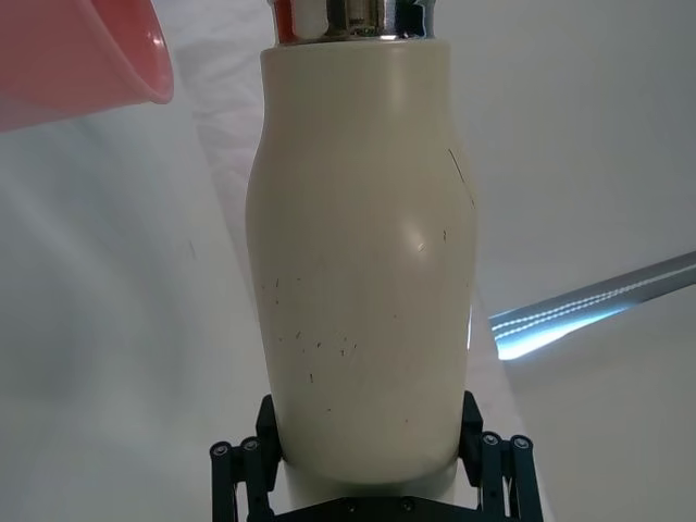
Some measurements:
what depth is the spot at [430, 198] at
Give it in meters. Answer in JSON. -> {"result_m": 0.102}
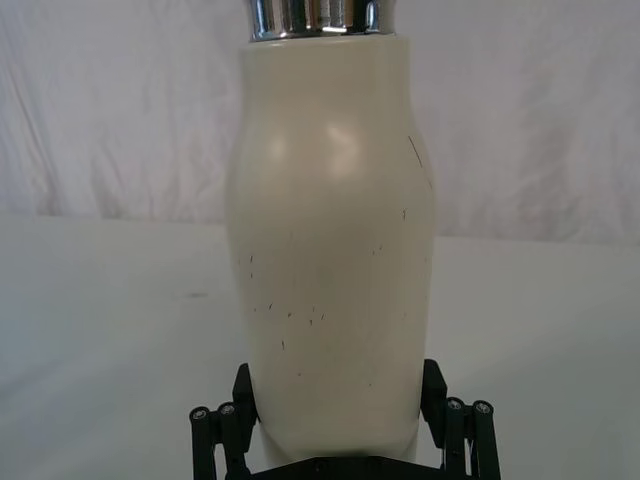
what depth is the spot at [18, 446] at
Give it in meters. Answer in JSON. -> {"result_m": 0.239}
